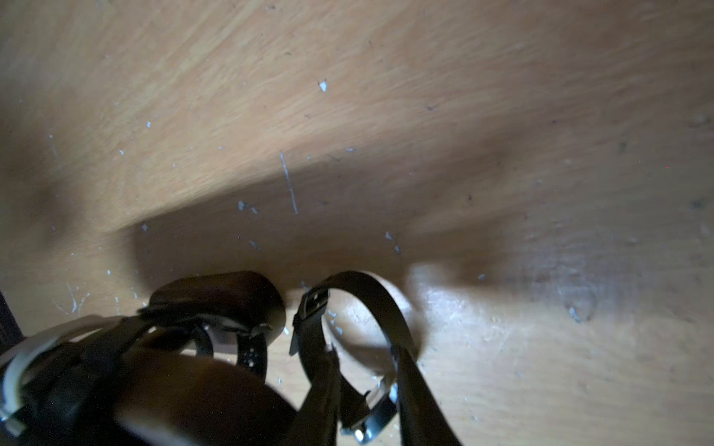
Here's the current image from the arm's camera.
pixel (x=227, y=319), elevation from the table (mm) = 31
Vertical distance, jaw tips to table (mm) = 38
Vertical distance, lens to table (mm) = 109
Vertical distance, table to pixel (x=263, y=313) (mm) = 15
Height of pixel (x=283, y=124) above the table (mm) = 0
